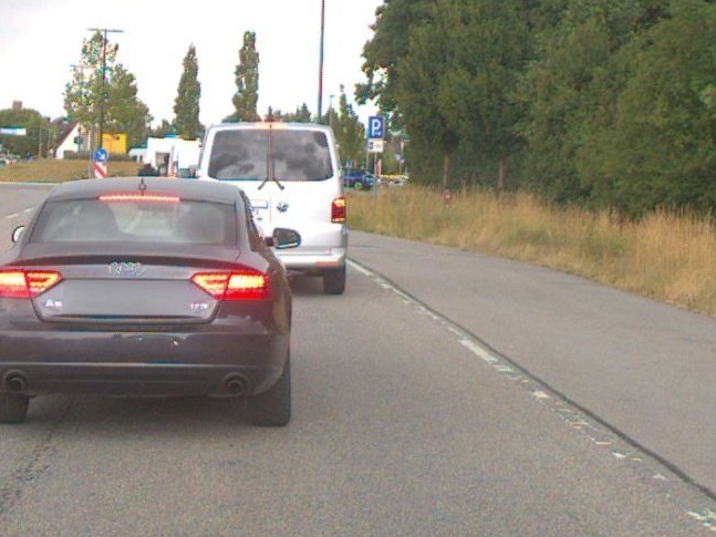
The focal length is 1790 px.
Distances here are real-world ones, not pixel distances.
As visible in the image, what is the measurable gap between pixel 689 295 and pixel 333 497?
1669cm

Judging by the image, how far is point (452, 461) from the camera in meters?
9.49

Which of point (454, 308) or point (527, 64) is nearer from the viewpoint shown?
point (454, 308)

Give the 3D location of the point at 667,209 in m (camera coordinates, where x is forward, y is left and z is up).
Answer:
(37.04, -6.38, 1.16)

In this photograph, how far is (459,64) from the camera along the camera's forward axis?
185ft

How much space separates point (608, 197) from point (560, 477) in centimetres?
3024

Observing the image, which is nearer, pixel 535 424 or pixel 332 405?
pixel 535 424

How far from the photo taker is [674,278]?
1004 inches

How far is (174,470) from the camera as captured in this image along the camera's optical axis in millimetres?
9044

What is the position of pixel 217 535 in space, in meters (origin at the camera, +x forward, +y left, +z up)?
(7.50, 0.59, -1.05)

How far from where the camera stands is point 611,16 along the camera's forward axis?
48.3 meters

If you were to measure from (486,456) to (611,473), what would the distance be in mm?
734

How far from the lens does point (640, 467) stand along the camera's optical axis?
30.5ft

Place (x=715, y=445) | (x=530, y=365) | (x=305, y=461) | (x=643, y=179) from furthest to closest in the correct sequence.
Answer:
(x=643, y=179) > (x=530, y=365) > (x=715, y=445) > (x=305, y=461)

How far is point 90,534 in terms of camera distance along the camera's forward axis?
7482 millimetres

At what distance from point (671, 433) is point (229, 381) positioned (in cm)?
272

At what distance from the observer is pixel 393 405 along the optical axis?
37.8 feet

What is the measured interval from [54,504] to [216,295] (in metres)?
1.81

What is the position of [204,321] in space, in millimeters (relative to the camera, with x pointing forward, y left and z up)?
(9601, 827, -268)

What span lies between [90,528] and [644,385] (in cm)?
655

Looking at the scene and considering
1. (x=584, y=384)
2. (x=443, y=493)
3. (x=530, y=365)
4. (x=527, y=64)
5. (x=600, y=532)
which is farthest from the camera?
(x=527, y=64)

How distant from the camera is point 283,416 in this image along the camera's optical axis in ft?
33.7
